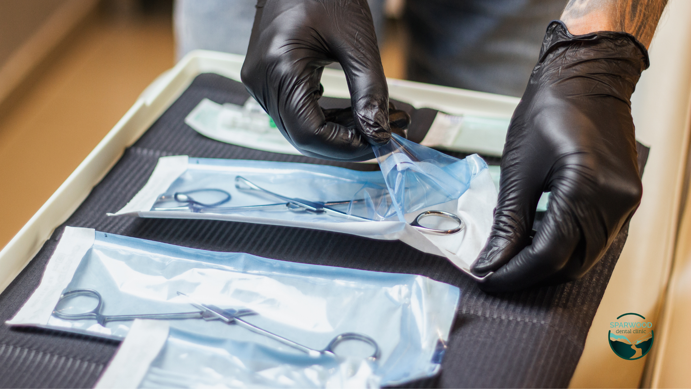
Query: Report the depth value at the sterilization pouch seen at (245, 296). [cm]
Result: Roughly 39.0 centimeters from the viewpoint.
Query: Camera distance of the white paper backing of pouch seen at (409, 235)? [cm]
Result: 40.1 centimeters or so.
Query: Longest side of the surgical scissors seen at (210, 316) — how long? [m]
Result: I make the surgical scissors seen at (210, 316) about 0.170 meters.
